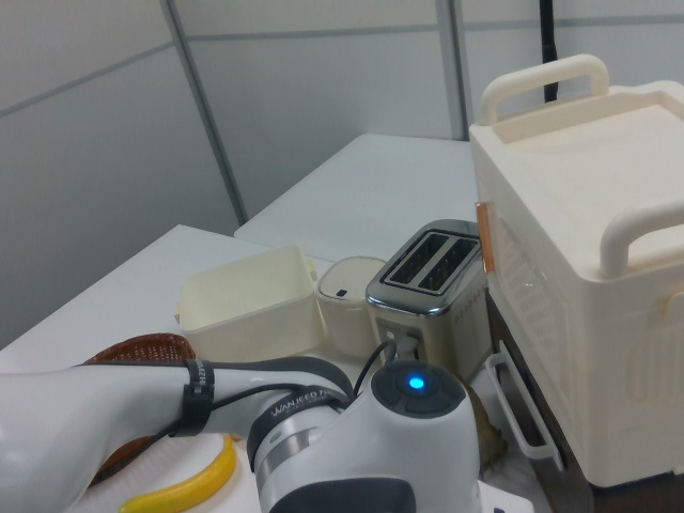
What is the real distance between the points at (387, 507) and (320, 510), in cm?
4.9
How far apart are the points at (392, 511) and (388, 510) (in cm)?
0.4
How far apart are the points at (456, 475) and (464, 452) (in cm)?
1.9
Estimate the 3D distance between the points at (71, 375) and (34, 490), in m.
0.091
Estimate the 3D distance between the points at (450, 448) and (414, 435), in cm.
3.2
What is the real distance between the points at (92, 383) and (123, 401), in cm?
2.8
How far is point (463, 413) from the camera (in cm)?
47.4
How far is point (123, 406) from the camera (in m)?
0.476
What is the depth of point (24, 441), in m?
0.391
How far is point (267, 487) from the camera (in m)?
0.484
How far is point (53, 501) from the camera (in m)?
0.404
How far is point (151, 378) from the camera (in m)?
0.507
